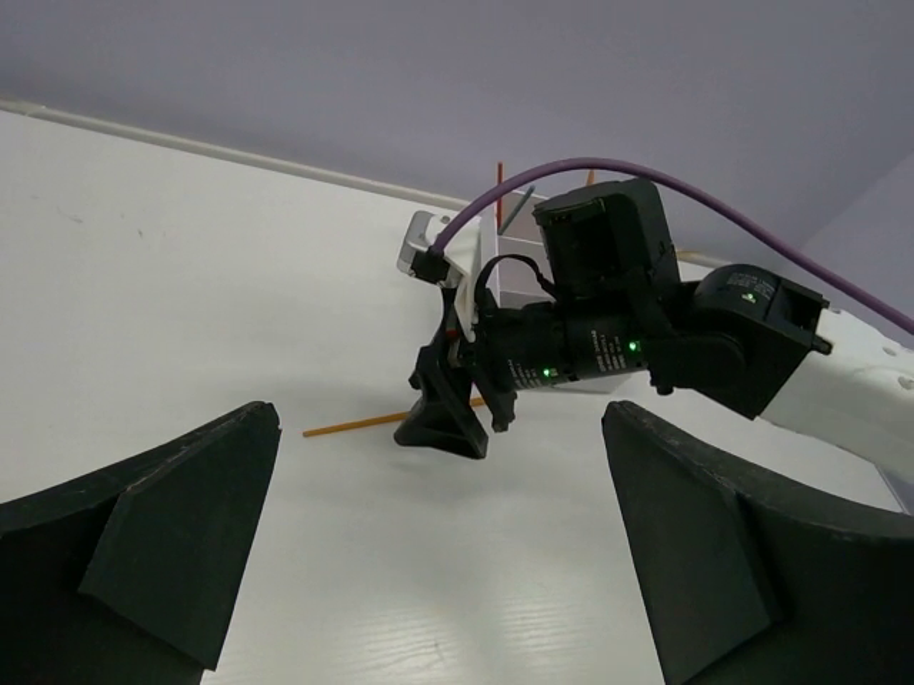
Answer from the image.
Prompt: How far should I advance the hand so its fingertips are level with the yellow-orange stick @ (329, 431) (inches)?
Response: The axial distance from the jaws to the yellow-orange stick @ (329, 431) is 6.3 in.

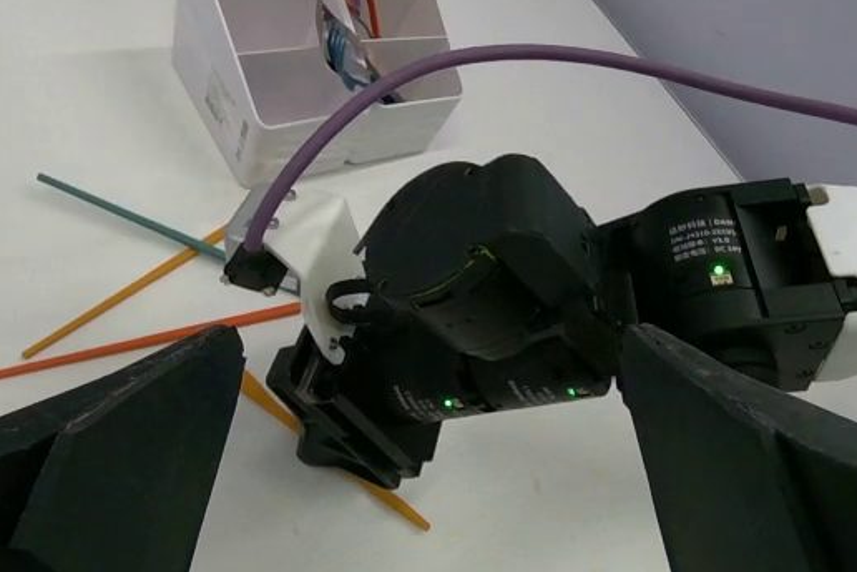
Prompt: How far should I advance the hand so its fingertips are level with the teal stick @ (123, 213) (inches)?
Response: The axial distance from the jaws to the teal stick @ (123, 213) is 8.3 in.

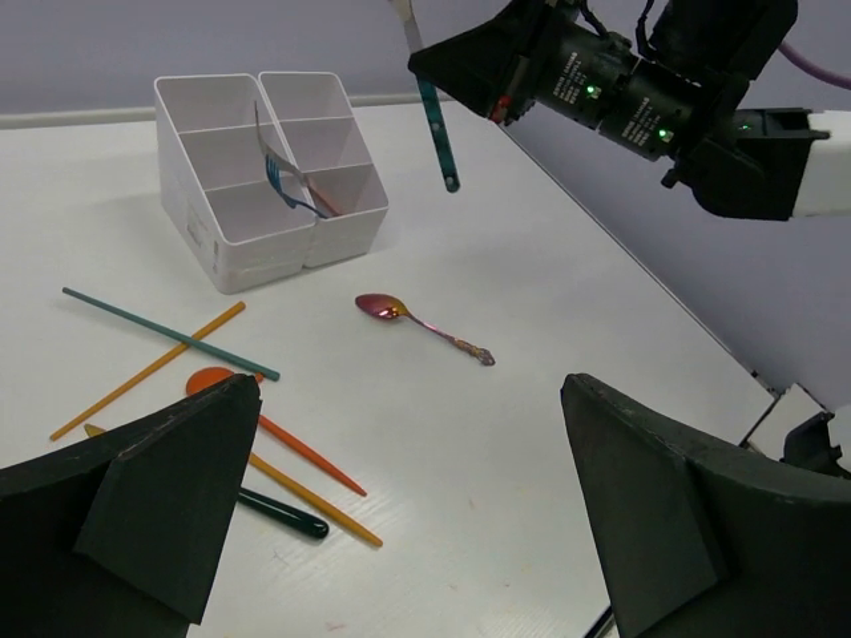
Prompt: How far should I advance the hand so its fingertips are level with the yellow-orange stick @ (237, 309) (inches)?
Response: The axial distance from the jaws to the yellow-orange stick @ (237, 309) is 9.3 in.

